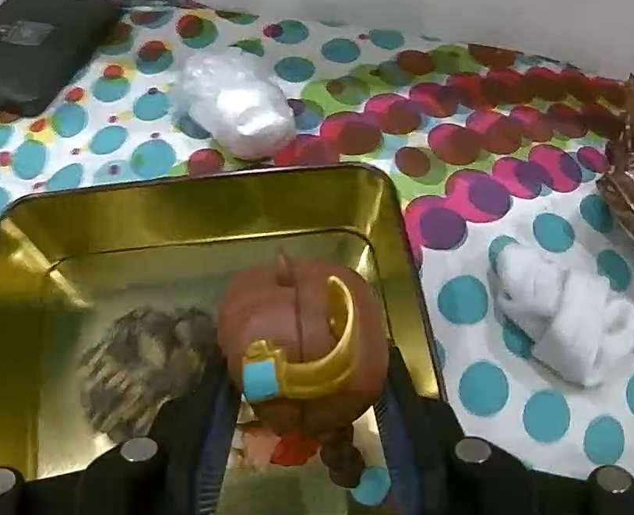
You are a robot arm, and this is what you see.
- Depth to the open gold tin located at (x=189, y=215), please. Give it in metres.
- Somewhere near 0.188 m.
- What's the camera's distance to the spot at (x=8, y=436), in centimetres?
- Estimated at 14.3 cm.
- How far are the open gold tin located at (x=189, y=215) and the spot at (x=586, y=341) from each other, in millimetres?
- I get 168 mm.
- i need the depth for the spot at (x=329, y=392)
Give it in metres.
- I'd say 0.089 m.
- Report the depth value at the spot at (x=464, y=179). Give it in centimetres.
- It's about 24.1 cm away.
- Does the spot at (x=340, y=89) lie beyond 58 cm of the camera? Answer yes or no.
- no
